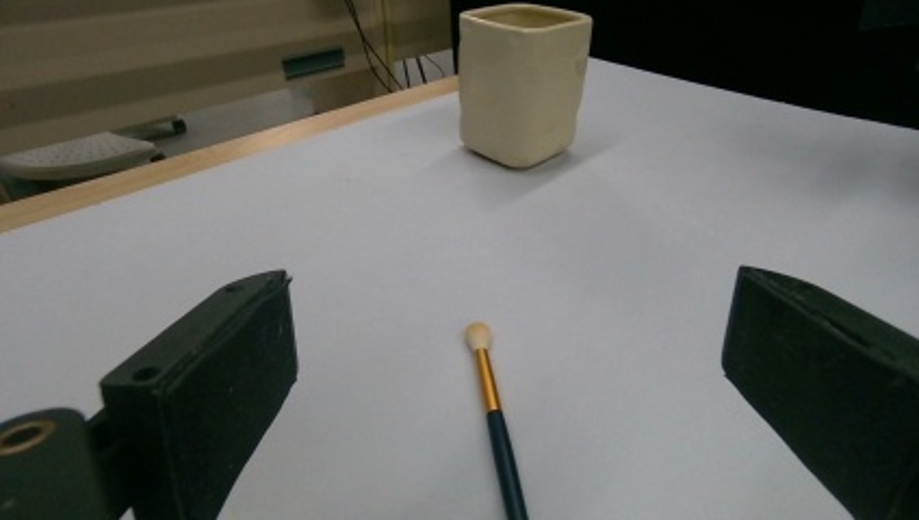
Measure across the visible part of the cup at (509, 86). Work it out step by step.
True span ≈ 9.5 cm
Edge pixels: (460, 86), (581, 86)
Span in the image = 581 - 460 = 121 px
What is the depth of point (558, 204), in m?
0.343
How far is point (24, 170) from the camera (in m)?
1.435
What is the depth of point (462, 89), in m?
0.375
